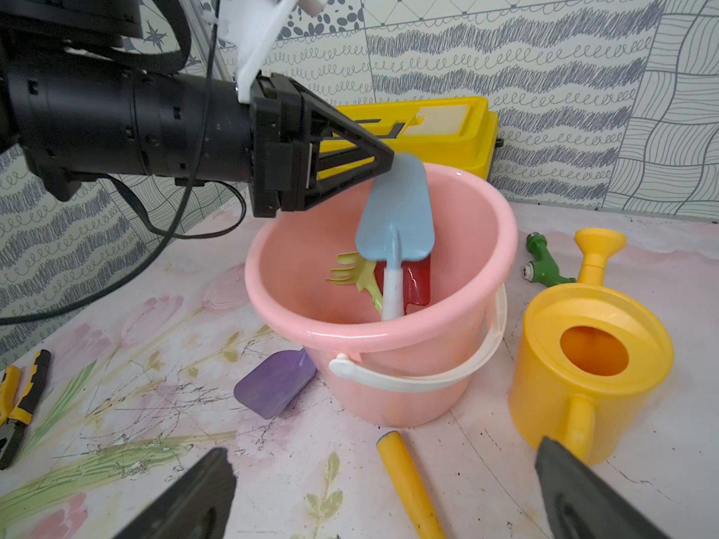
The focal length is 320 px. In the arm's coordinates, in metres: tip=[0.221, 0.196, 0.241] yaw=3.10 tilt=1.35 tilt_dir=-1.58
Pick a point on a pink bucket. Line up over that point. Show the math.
Pink bucket: pixel (396, 368)
Going straight down, the gripper lands: below the picture
Error right in the picture ≈ -0.004 m
Error up in the picture ≈ 0.090 m
Picture right, in the arm's axes = (cos(yaw), sin(yaw)) = (cos(3.10), sin(3.10)) = (-0.999, 0.042)
Picture up, in the arm's axes = (-sin(yaw), cos(yaw)) = (-0.042, -0.999)
Move = error right × picture right + error up × picture up = -0.004 × (-0.999, 0.042) + 0.090 × (-0.042, -0.999) = (0.000, -0.090) m
New position = tip + move = (0.221, 0.196) + (0.000, -0.090) = (0.221, 0.106) m
Distance to move = √(0.000² + (-0.090)²) = 0.090 m
Lined up to begin with (within 0.02 m)? 0.090 ≥ 0.02, so no
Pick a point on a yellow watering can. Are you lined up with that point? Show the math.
Yellow watering can: pixel (595, 356)
Going straight down, the gripper lands: below the picture
Error right in the picture ≈ 0.146 m
Error up in the picture ≈ 0.118 m
Picture right, in the arm's axes = (cos(yaw), sin(yaw)) = (cos(3.10), sin(3.10)) = (-0.999, 0.042)
Picture up, in the arm's axes = (-sin(yaw), cos(yaw)) = (-0.042, -0.999)
Move = error right × picture right + error up × picture up = 0.146 × (-0.999, 0.042) + 0.118 × (-0.042, -0.999) = (-0.151, -0.112) m
New position = tip + move = (0.221, 0.196) + (-0.151, -0.112) = (0.070, 0.084) m
Distance to move = √((-0.151)² + (-0.112)²) = 0.188 m
Lined up (within 0.02 m)? 0.188 ≥ 0.02, so no
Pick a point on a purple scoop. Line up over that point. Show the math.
Purple scoop: pixel (267, 388)
Going straight down, the gripper lands: below the picture
Error right in the picture ≈ -0.168 m
Error up in the picture ≈ 0.174 m
Picture right, in the arm's axes = (cos(yaw), sin(yaw)) = (cos(3.10), sin(3.10)) = (-0.999, 0.042)
Picture up, in the arm's axes = (-sin(yaw), cos(yaw)) = (-0.042, -0.999)
Move = error right × picture right + error up × picture up = -0.168 × (-0.999, 0.042) + 0.174 × (-0.042, -0.999) = (0.161, -0.181) m
New position = tip + move = (0.221, 0.196) + (0.161, -0.181) = (0.382, 0.015) m
Distance to move = √(0.161² + (-0.181)²) = 0.242 m
Lined up to begin with (within 0.02 m)? 0.242 ≥ 0.02, so no
